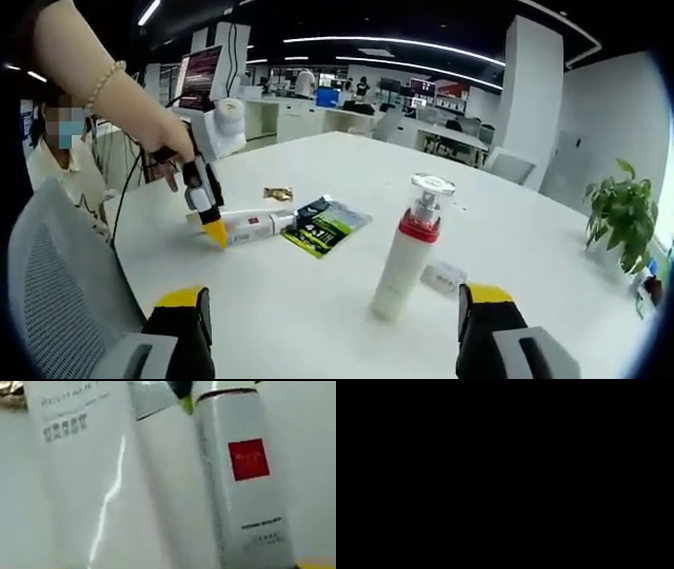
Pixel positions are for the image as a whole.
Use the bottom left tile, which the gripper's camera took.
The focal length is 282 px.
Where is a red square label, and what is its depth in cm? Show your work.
Location: (239, 476)
Edges: (244, 439), (252, 479)
Size in pixels = sqrt((252 - 244)**2 + (479 - 439)**2) = 41 px
Actual size ~ 1.6 cm
Distance from the camera = focal length * actual size / size in pixels = 282 * 1.6 / 41 = 11.0 cm
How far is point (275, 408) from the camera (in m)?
0.15
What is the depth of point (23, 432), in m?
0.14
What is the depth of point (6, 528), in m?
0.13
